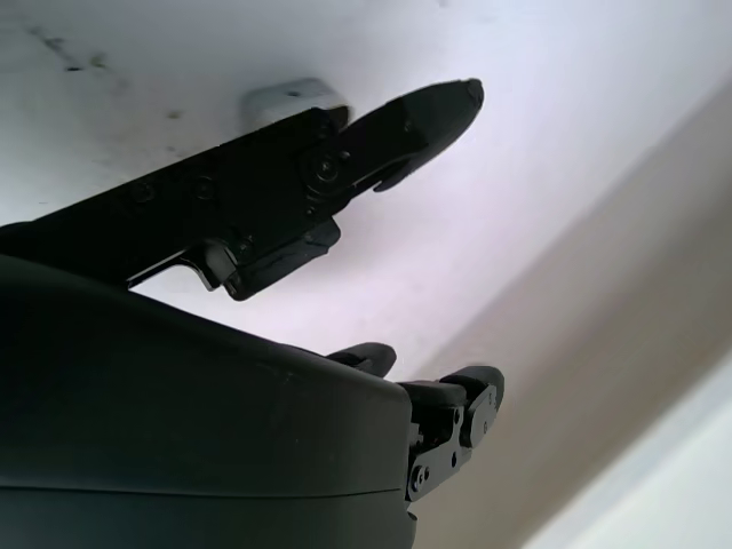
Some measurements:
**Question:** How far off is point x=34, y=31 from point x=634, y=118?
[1] 25 cm
[2] 54 cm
**Answer:** 2

**Question:** I want to know how far point x=187, y=41 is from the camera.
[1] 7 cm
[2] 4 cm
[3] 15 cm
**Answer:** 3

**Question:** Where along the depth axis is point x=141, y=92, counting from the camera?
[1] 10 cm
[2] 36 cm
[3] 24 cm
[4] 16 cm
**Answer:** 4

**Question:** I'd like to know which is nearer the camera: point x=14, y=174 or point x=634, y=118.
[1] point x=14, y=174
[2] point x=634, y=118
**Answer:** 1

**Question:** What depth does the camera see point x=693, y=515 at?
[1] 17 cm
[2] 32 cm
[3] 59 cm
**Answer:** 3

**Question:** how far away is point x=111, y=120 from the camera in this shot
[1] 31 cm
[2] 44 cm
[3] 22 cm
[4] 16 cm
**Answer:** 4

**Question:** how far away is point x=187, y=41 from point x=693, y=515
[1] 158 cm
[2] 77 cm
[3] 37 cm
**Answer:** 2

